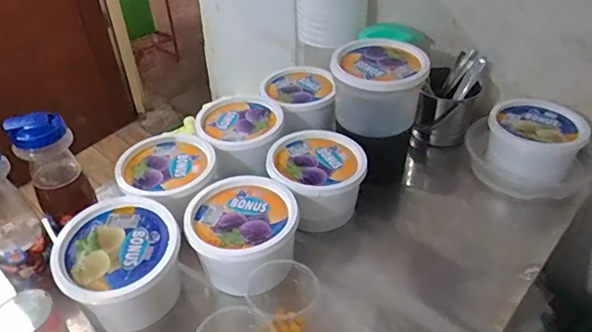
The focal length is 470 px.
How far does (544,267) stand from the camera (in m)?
1.105

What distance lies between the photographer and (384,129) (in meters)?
0.973

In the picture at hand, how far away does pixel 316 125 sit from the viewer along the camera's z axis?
1.035 meters

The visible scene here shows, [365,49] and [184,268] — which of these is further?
[365,49]

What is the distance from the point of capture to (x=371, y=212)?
0.962 m

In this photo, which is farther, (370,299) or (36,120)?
(370,299)

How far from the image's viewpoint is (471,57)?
111.5 centimetres

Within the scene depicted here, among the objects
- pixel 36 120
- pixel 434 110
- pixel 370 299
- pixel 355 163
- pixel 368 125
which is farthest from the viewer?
pixel 434 110

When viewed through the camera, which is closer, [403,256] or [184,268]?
[184,268]

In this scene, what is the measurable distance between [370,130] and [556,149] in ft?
1.246

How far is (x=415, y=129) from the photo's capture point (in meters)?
1.090

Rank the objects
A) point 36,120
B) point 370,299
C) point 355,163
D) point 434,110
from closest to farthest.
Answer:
point 36,120 → point 370,299 → point 355,163 → point 434,110

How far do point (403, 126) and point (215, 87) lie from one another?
1244 mm

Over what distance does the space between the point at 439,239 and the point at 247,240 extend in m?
0.440

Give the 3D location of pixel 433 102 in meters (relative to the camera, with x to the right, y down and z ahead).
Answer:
(0.300, -0.138, 1.028)

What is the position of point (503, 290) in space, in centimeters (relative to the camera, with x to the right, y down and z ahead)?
(38.8, 23.4, 88.4)

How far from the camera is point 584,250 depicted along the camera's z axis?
3.589 feet

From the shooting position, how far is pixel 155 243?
0.692 meters

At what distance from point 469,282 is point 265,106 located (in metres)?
0.540

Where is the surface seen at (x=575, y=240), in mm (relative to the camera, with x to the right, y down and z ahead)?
(641, 170, 1080)

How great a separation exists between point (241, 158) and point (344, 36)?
1.492ft

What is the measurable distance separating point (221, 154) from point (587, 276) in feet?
2.961

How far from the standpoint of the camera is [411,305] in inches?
31.51
